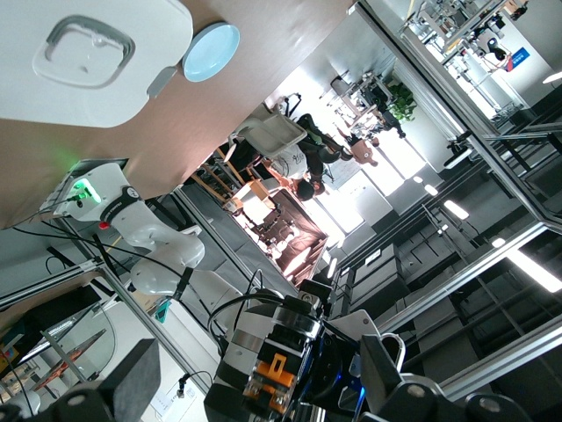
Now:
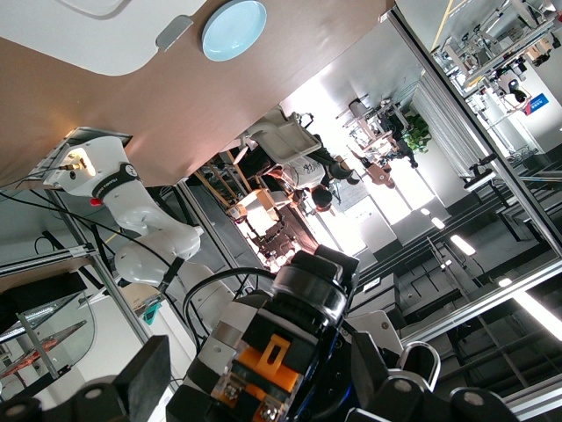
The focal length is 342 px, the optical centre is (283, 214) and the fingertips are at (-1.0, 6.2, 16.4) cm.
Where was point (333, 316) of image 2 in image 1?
[312, 336]
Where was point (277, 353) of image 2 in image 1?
[279, 365]
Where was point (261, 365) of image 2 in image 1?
[270, 373]
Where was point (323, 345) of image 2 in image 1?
[314, 347]
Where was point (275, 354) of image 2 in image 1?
[278, 365]
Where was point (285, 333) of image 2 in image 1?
[283, 352]
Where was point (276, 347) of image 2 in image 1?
[278, 361]
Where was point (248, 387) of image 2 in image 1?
[264, 386]
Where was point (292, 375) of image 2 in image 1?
[290, 376]
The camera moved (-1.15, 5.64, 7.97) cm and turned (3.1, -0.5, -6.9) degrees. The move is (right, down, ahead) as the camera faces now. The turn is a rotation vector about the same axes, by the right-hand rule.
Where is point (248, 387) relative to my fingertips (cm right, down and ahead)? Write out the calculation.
Match in image 1: (264, 386)
Lens distortion: small, but the point shifts too little to triangulate reliably
Depth ≈ 14.6 cm
Right of the camera = (x - centre x) × depth / focal length = (248 - 283) × 14.6 / 342 = -1.5 cm
Down from the camera = (y - centre y) × depth / focal length = (387 - 214) × 14.6 / 342 = 7.4 cm
Offset = (right, down, depth) - fingertips = (-1.5, 7.4, 14.6) - (-1.0, 6.2, 16.4) = (-0.5, 1.2, -1.8) cm
Is that point where the fingertips would close? maybe
